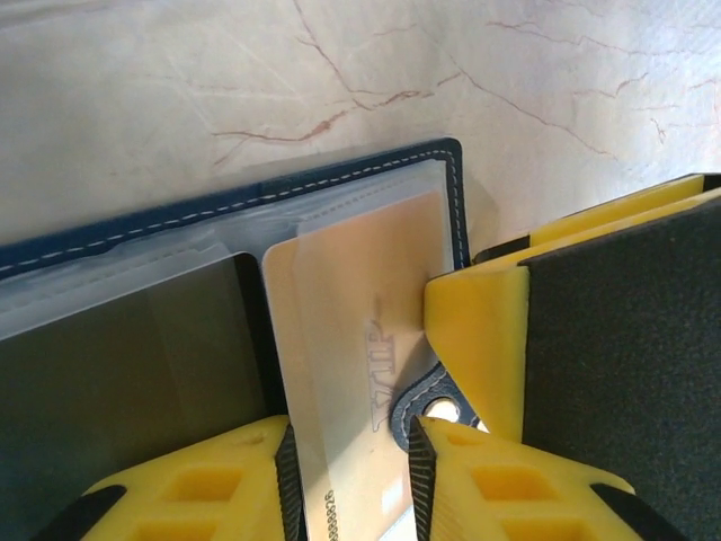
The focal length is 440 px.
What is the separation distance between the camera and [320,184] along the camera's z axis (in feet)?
0.305

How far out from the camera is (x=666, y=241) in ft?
0.198

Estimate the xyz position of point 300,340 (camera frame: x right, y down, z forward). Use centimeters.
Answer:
(-1.0, 1.3, 8.4)

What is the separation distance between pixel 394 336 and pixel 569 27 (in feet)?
0.376

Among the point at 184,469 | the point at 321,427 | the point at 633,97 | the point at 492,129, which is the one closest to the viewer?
the point at 184,469

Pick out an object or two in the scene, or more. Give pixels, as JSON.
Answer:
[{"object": "clear sleeve", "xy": [338, 214]}]

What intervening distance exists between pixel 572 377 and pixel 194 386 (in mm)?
67

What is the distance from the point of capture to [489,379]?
0.273 feet

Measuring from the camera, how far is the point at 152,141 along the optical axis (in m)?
0.073

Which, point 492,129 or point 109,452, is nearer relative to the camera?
point 109,452

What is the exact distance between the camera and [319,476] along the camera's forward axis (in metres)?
0.092

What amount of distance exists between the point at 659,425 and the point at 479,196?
0.255ft

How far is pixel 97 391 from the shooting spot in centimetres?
7.4

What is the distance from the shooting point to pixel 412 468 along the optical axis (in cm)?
8.9

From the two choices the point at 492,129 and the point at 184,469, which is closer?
the point at 184,469

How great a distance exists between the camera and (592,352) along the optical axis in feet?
0.227

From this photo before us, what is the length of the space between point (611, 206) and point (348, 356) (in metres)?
0.079

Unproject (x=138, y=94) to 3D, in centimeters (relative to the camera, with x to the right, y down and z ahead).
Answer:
(-3.4, -2.8, 7.0)
